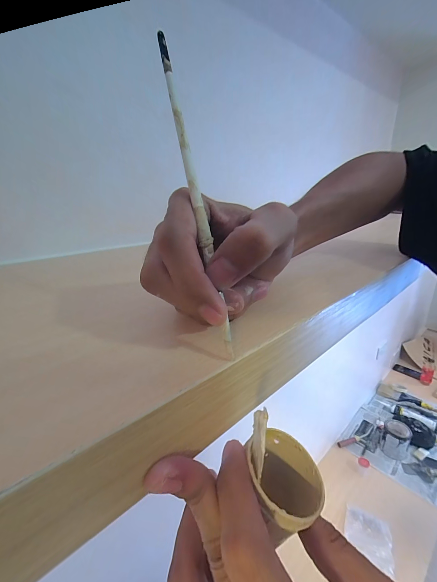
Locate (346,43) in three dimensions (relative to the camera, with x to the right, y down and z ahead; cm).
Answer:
(27.2, -52.7, 54.4)

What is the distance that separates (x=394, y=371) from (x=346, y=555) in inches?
75.49

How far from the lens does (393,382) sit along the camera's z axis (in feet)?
5.12

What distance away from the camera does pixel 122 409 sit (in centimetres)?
9.7

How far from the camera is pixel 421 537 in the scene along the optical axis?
0.92m

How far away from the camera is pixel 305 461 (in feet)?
0.44

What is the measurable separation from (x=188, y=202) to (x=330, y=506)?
4.452ft

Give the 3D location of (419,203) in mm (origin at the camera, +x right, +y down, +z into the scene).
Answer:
(213, -93, 272)

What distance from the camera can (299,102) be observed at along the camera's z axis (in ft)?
2.23

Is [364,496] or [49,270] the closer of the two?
[49,270]

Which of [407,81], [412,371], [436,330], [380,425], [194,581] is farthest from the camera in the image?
[436,330]

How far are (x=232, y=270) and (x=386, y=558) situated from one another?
124.4 cm

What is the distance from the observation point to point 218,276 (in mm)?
122

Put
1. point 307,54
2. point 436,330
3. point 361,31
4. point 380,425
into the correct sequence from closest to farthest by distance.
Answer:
point 307,54
point 361,31
point 380,425
point 436,330

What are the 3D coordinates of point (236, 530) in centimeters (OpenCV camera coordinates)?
(0.6, 8.5, 9.1)

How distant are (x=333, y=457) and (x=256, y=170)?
1297 millimetres

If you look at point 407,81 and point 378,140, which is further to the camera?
point 378,140

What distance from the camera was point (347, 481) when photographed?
1.09 meters

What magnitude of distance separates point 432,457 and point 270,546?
154.7cm

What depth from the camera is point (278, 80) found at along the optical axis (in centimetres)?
55.5

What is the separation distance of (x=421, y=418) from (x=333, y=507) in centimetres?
65.3

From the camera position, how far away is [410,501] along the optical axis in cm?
99.9

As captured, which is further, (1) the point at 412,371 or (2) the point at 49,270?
(1) the point at 412,371
